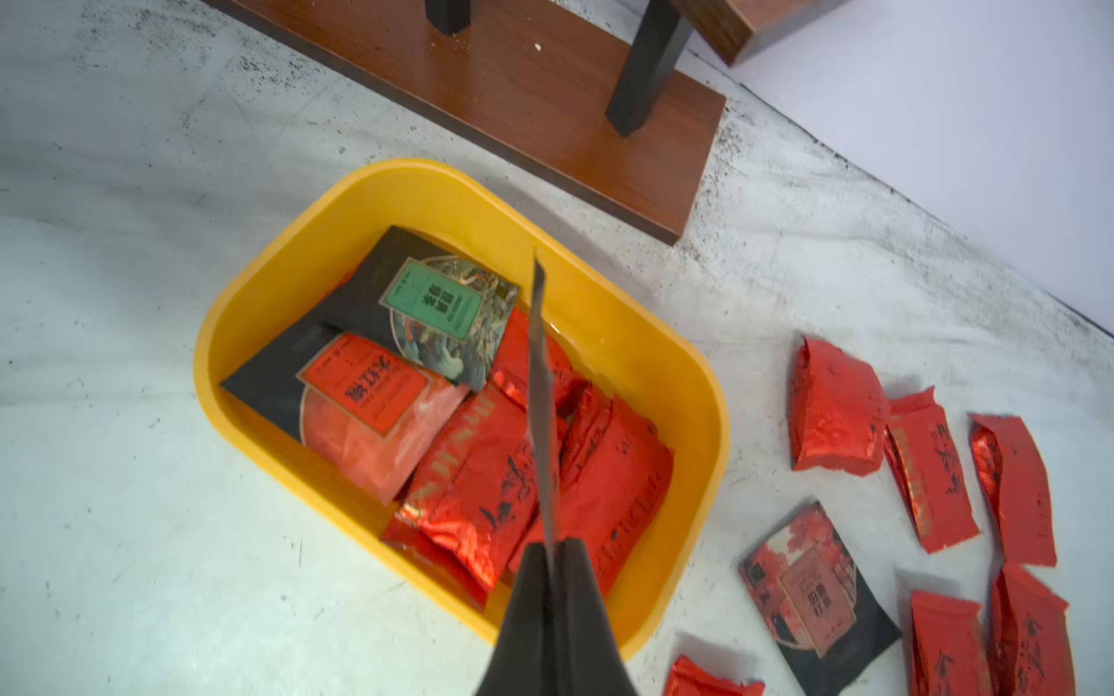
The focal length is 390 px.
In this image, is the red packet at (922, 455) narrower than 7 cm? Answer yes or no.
yes
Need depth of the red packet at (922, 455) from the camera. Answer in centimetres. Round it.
29
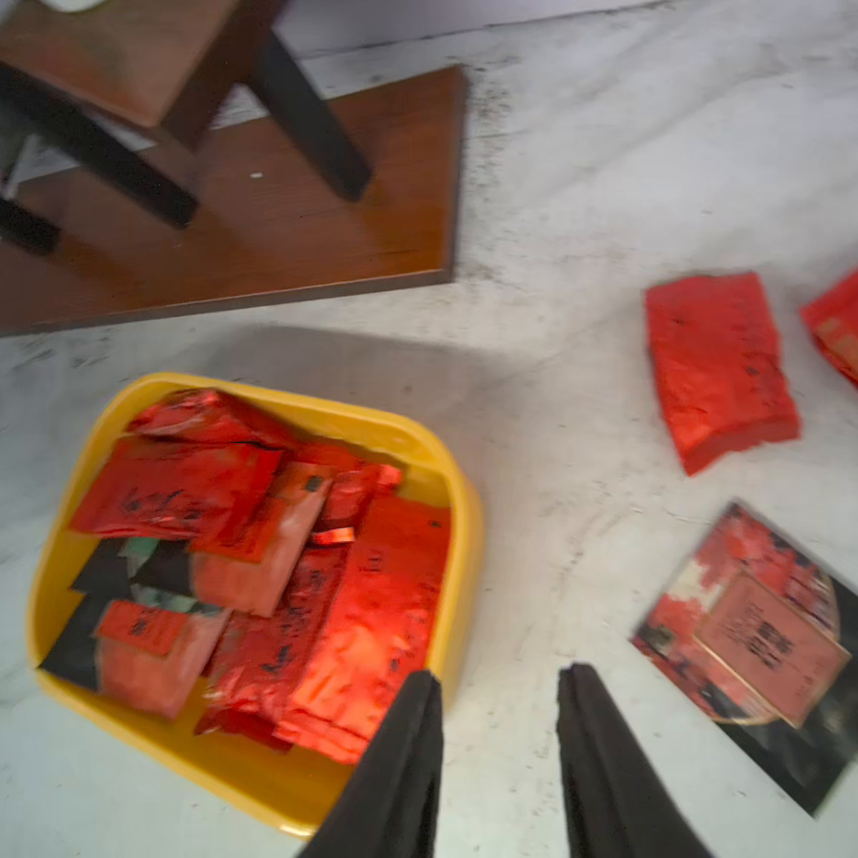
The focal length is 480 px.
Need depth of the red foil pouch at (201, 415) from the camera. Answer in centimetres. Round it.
25
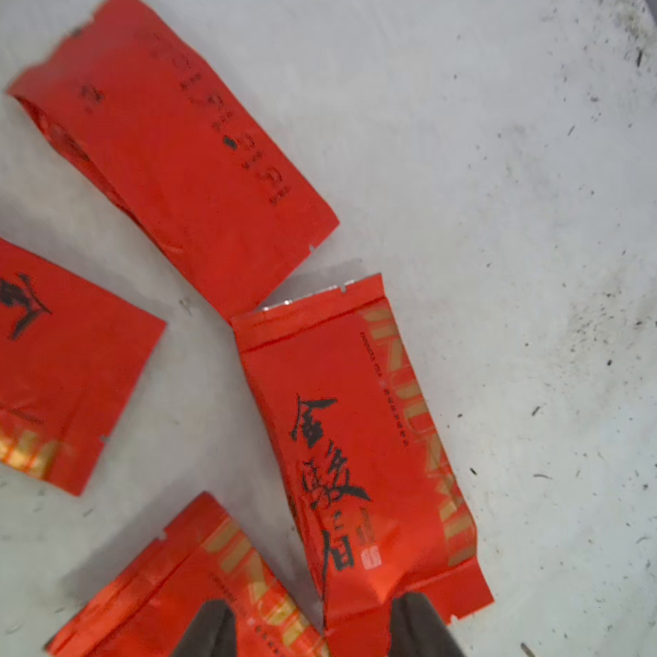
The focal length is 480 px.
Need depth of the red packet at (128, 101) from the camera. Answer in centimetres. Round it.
15
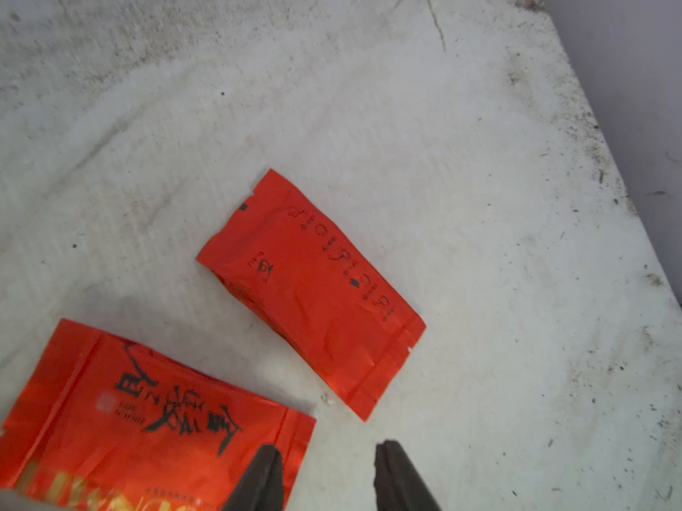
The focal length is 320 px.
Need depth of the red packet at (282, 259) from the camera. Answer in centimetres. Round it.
14
